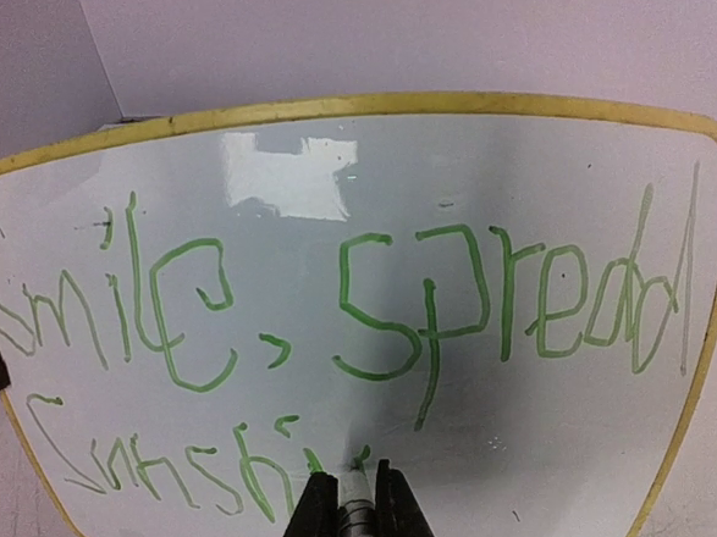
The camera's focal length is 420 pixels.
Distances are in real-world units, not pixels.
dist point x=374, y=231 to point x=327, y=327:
3.1 centimetres
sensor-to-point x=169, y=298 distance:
12.1 centimetres
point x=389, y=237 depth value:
11.1 centimetres
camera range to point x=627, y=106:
9.4 centimetres
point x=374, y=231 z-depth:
11.1 centimetres
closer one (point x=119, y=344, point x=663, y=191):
point x=663, y=191
